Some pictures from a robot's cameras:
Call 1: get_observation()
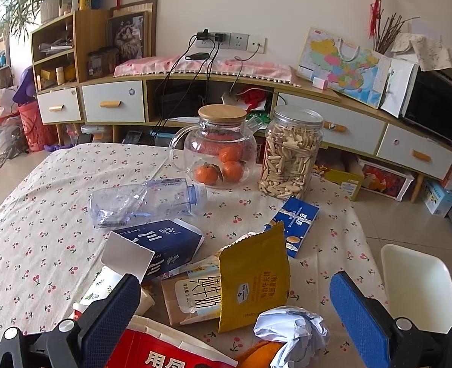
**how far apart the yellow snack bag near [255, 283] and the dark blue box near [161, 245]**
My estimate is 99 mm.

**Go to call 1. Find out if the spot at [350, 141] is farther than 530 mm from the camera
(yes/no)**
Yes

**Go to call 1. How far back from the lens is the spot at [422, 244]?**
The camera is 751 mm from the spot at [422, 244].

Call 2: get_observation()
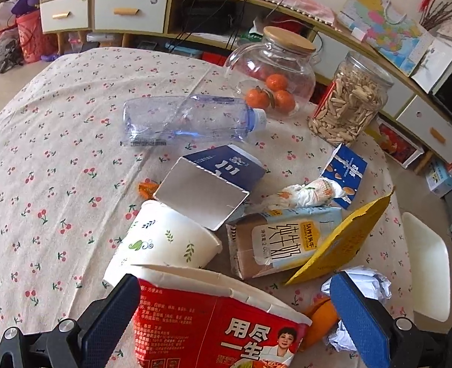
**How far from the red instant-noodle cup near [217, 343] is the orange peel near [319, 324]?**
Just about 103 mm.

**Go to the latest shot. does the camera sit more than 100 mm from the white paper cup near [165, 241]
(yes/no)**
Yes

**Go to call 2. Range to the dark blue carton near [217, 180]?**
Roughly 164 mm from the viewpoint.

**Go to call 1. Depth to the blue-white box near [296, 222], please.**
It's about 337 mm away.

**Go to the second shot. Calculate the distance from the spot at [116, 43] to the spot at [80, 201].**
approx 1016 mm

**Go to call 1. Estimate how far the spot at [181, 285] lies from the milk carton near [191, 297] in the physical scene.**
roughly 17 mm

